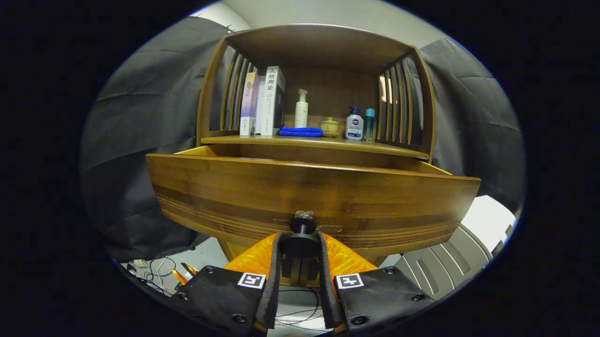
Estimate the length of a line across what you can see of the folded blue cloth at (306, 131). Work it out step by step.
True size ≈ 13.4 cm
Edges: (279, 130), (322, 132)
Apparent size = √((322 - 279)² + (132 - 130)²) = 43 px
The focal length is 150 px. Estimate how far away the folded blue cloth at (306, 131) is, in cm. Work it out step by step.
Distance = focal length × true size / apparent size = 150 × 13.4 / 43 = 46.7 cm
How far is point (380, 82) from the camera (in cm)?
47.4
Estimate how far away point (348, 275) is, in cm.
6.3
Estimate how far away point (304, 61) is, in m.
0.454
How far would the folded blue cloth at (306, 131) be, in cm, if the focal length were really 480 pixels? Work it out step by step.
Distance = focal length × true size / apparent size = 480 × 13.4 / 43 = 149.6 cm
